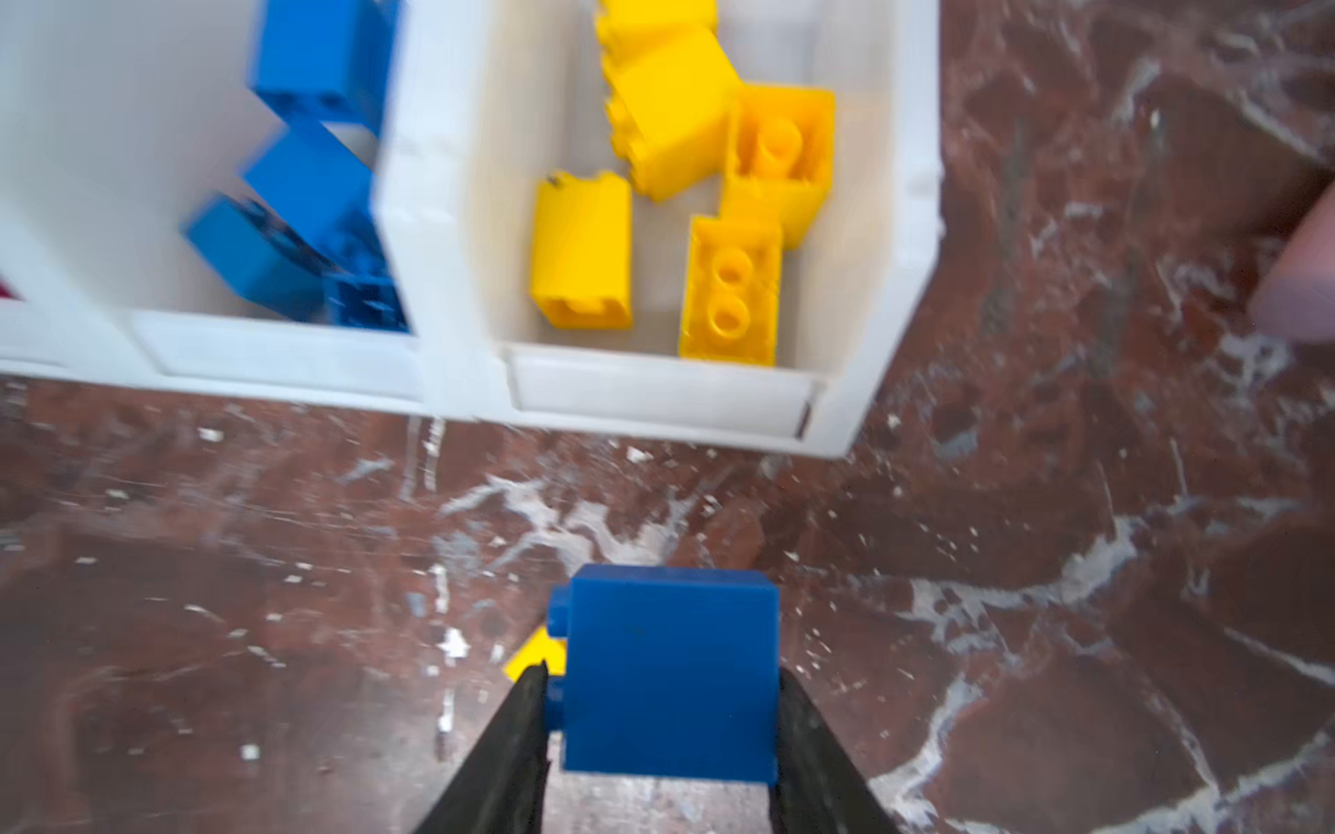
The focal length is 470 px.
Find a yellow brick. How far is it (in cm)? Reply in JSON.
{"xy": [581, 215], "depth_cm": 15.6}
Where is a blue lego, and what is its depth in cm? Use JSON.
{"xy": [665, 696], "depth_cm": 8.5}
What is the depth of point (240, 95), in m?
0.181
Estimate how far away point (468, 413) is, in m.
0.148
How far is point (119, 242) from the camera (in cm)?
14.7
